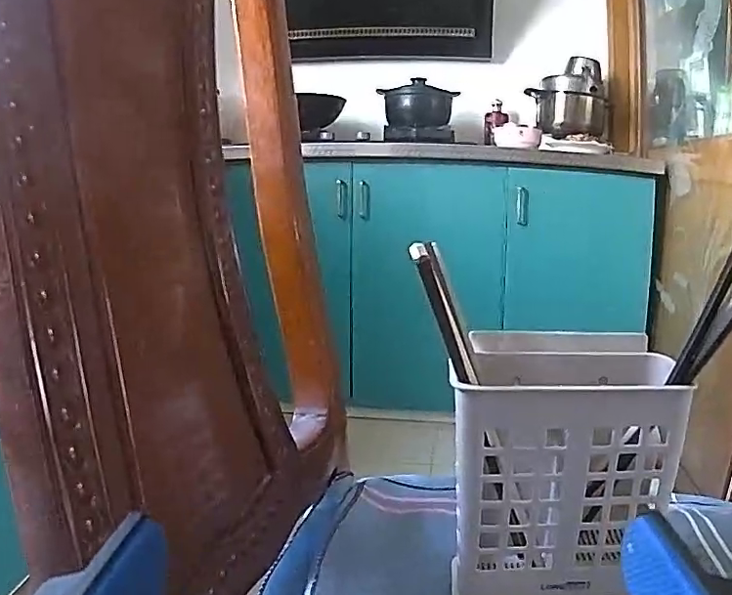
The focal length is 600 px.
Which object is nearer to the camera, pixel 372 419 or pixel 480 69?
pixel 372 419

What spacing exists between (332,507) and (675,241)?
135.8 cm

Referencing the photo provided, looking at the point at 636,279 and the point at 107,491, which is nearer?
the point at 107,491

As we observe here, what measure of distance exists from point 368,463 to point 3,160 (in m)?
1.38

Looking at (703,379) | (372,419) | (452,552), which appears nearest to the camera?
(452,552)

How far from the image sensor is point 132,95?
0.26 m

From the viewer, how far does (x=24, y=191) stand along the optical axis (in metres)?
0.19

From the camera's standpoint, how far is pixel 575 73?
1.82 metres

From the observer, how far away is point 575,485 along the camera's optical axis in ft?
1.06

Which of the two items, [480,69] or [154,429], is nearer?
[154,429]

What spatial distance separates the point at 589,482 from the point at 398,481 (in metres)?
0.20

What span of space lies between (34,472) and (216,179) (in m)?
0.19

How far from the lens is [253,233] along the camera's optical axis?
1690 mm

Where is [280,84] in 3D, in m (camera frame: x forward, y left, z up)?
(0.409, 0.061, 0.153)

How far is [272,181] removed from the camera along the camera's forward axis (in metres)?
0.41

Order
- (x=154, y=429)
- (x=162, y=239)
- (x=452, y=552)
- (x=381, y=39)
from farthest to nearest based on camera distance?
(x=381, y=39) → (x=452, y=552) → (x=162, y=239) → (x=154, y=429)

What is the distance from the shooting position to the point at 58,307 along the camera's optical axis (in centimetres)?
19.8

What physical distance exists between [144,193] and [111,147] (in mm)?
29

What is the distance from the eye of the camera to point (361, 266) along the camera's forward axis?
1.67 metres

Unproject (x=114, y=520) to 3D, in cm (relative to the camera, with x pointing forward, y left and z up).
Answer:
(20.5, 9.7, -8.3)

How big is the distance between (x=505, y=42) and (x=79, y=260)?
207.3cm

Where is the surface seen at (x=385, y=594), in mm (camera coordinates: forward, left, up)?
(357, -12, -192)

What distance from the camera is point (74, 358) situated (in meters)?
0.20
